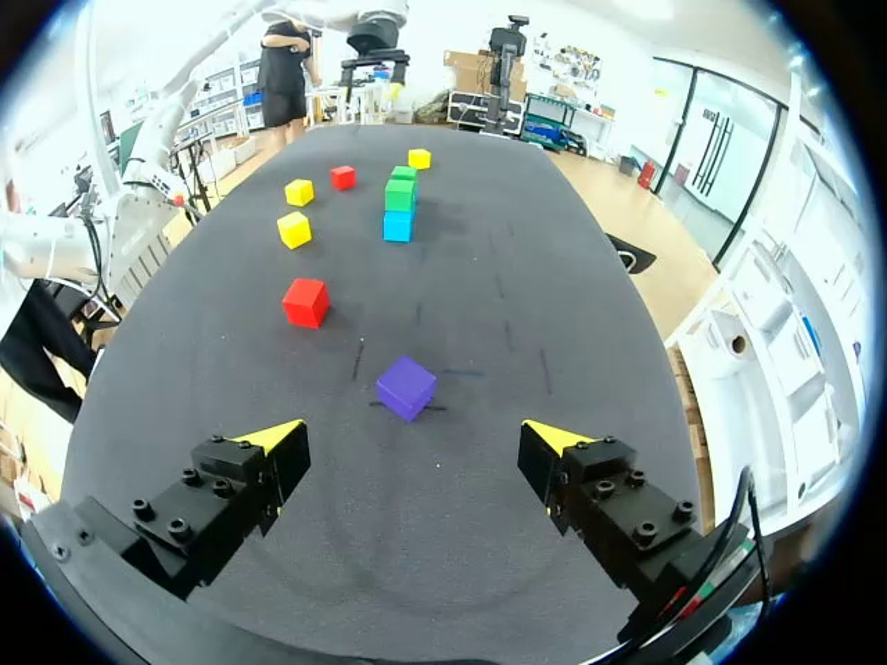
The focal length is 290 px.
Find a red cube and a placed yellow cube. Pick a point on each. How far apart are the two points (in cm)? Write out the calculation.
Red cube: at (306, 301), depth ≈ 23.0 cm
Placed yellow cube: at (420, 158), depth ≈ 47.3 cm
Difference in the image plane ≈ 29.5 cm
Depth difference = 47.3 − 23.0 = 24.3 cm
Total distance = √(difference in the image plane² + depth difference²) = √(29.5² + 24.3²) = 38.2 cm
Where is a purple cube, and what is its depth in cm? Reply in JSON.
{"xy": [405, 388], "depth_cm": 18.7}
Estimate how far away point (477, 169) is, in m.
0.503
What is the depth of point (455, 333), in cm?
25.5
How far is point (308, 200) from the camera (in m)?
0.390
